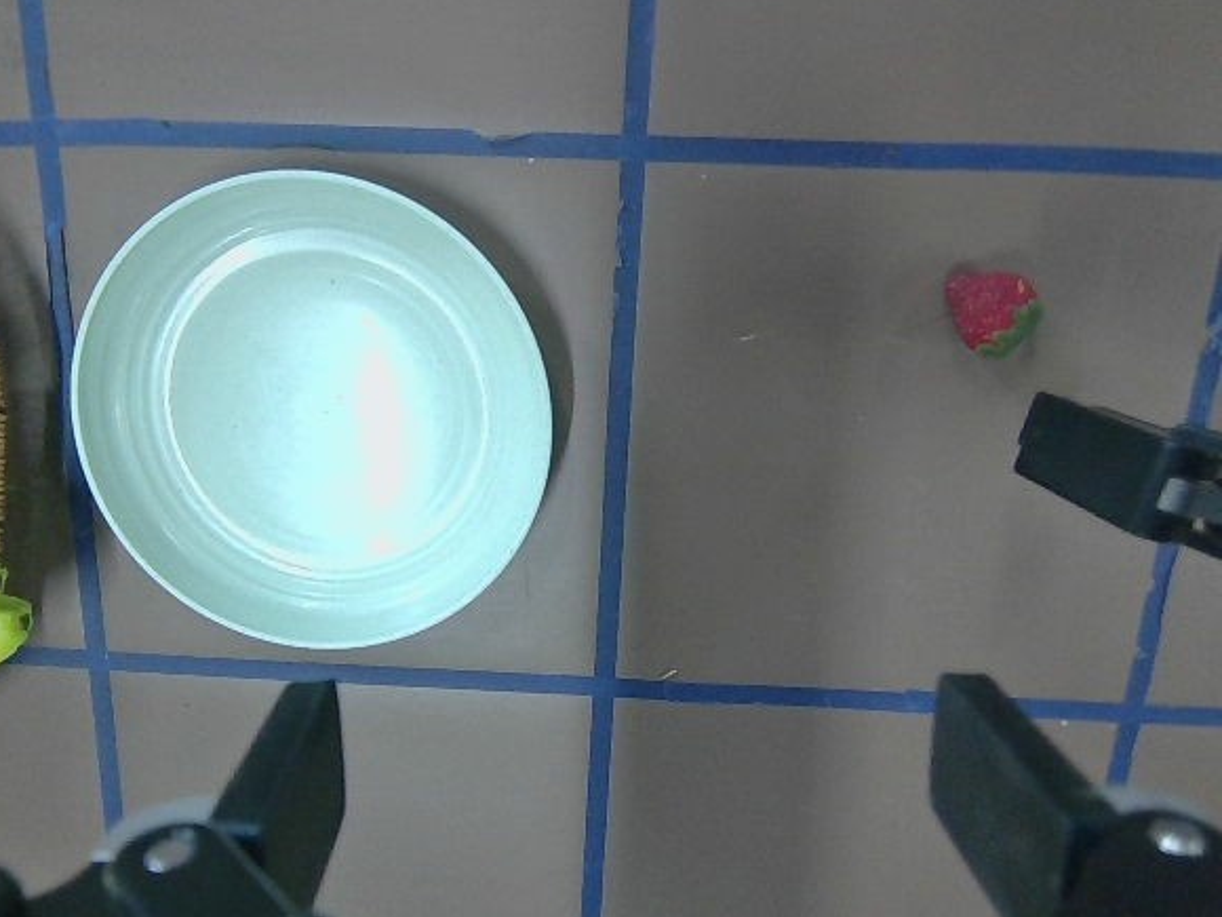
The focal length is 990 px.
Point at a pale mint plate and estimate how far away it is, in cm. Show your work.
Pixel: (310, 414)
Opposite edges: (72, 410), (548, 410)
Apparent span = 548 - 72 = 476 px
Real span ≈ 19.3 cm
Depth = focal length * real span / apparent span = 990 * 19.3 / 476 = 40.1 cm
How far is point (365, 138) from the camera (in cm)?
39.0
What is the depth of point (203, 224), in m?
0.383
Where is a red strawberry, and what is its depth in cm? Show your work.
Pixel: (995, 304)
Opposite edges: (993, 275), (997, 357)
Apparent span = sqrt((997 - 993)^2 + (357 - 275)^2) = 82 px
Real span ≈ 3.1 cm
Depth = focal length * real span / apparent span = 990 * 3.1 / 82 = 37.4 cm
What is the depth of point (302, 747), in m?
0.123
